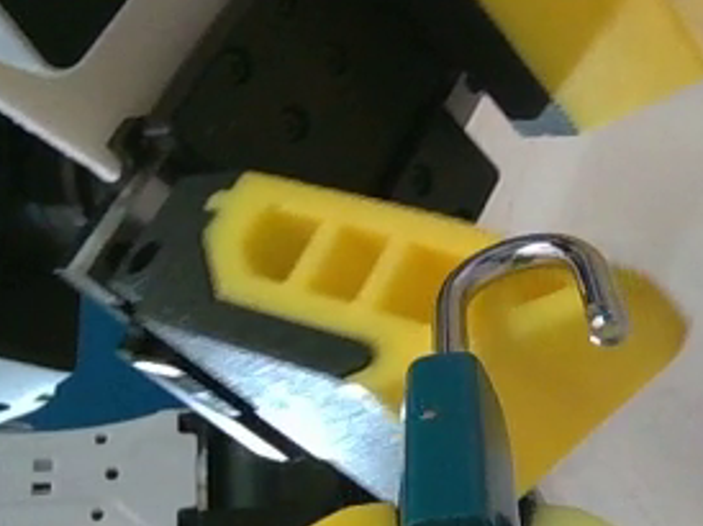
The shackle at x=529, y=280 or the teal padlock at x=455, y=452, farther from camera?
The more distant is the shackle.
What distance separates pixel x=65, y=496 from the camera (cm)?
Close to 45.7 centimeters.
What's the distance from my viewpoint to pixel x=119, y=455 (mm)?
About 468 millimeters.
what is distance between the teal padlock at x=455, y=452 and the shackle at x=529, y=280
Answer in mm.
Just about 40 millimeters.
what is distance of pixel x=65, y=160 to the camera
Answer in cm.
Maybe 21.6 centimeters.
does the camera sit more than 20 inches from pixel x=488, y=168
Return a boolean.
false
